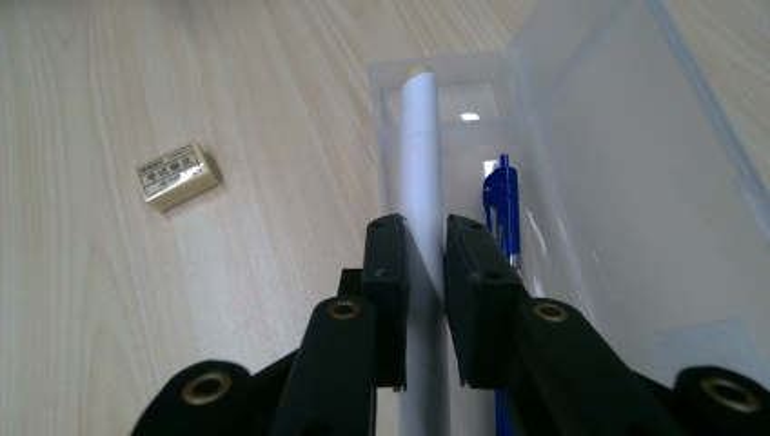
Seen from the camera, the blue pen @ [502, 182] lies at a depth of 18cm.
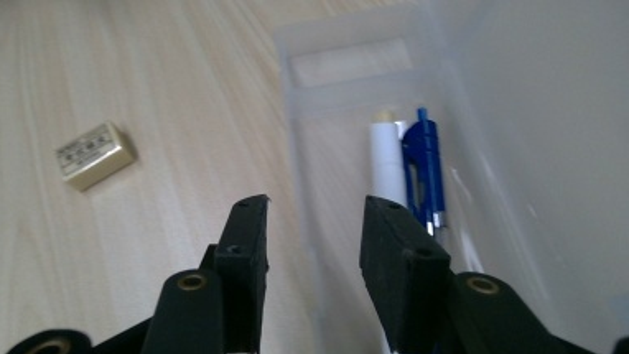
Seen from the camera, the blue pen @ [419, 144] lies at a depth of 15cm.
